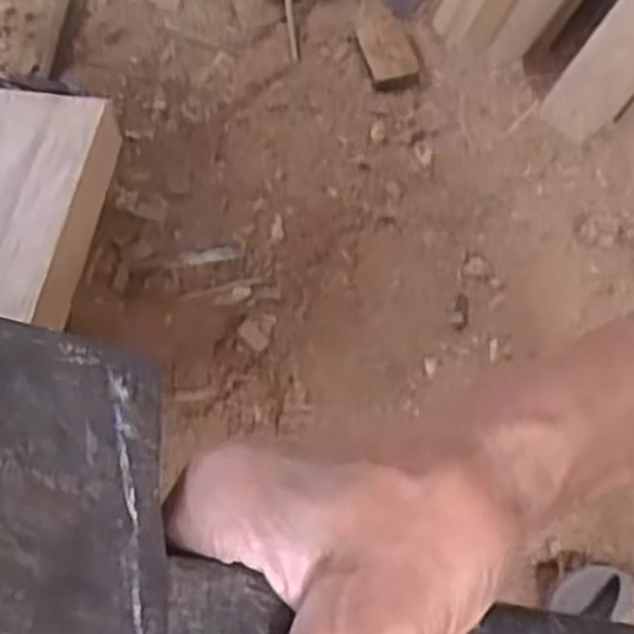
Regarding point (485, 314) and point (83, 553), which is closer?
point (83, 553)

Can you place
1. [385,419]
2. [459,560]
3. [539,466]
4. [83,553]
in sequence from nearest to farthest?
1. [83,553]
2. [459,560]
3. [539,466]
4. [385,419]

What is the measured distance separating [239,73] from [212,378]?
489 millimetres

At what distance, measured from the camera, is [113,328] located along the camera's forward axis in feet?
4.190

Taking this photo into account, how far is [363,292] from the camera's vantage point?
1299 millimetres

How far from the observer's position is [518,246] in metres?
1.336

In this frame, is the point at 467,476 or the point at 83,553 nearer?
the point at 83,553

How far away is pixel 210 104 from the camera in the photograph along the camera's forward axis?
4.667 ft

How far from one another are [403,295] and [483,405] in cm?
101.3

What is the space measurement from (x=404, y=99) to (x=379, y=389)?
1.521ft

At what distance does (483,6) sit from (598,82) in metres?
0.275

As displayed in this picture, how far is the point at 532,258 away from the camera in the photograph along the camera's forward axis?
4.379ft

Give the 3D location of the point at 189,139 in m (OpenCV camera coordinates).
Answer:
(-0.193, -0.269, 1.378)

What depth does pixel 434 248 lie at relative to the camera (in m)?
1.318

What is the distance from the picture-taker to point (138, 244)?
130.4cm

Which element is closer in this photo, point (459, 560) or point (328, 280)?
point (459, 560)

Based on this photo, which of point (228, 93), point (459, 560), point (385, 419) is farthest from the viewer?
point (228, 93)

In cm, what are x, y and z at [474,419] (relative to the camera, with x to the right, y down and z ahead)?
(4.6, 3.0, 28.2)

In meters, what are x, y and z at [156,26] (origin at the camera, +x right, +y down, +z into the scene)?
(-0.255, -0.463, 1.437)

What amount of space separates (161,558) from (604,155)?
129.1 cm

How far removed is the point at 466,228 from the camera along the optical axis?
4.400 ft

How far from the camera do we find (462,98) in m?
1.417
